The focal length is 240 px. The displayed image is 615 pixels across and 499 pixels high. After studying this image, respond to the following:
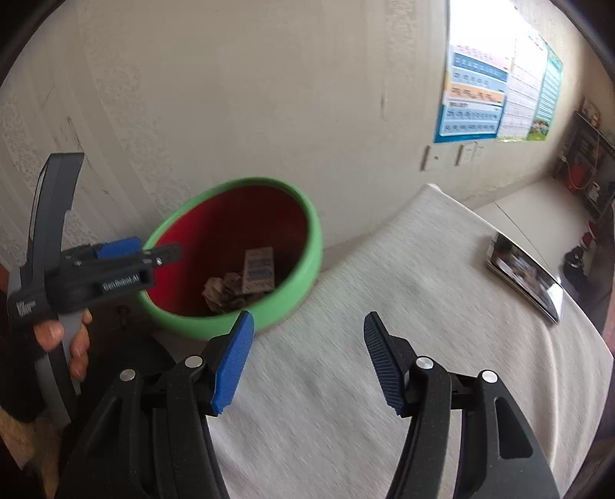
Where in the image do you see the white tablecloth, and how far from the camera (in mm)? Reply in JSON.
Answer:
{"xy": [384, 307], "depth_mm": 233}

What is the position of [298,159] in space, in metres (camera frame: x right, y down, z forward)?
(-0.021, -0.206, 0.459)

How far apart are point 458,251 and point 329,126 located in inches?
13.34

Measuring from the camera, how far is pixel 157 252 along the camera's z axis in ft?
0.57

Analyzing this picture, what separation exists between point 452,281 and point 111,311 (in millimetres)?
891

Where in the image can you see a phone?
(527,273)

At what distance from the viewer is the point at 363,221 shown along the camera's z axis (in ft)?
2.30

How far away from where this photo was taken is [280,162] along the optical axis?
0.45 metres

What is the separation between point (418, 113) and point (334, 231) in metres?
0.41

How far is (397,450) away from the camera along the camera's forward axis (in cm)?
14.6

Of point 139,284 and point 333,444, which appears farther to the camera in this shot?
point 333,444

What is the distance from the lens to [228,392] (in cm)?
7.3

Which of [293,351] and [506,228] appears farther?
[506,228]

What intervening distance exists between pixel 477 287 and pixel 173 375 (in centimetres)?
30.1

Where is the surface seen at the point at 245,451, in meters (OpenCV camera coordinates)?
(-0.057, 0.177, 0.155)

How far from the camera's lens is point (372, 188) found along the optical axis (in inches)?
23.81

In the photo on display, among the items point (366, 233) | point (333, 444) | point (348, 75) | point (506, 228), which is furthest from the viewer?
point (506, 228)

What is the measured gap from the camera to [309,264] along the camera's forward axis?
0.24 metres

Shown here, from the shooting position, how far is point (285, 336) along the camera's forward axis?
0.22m
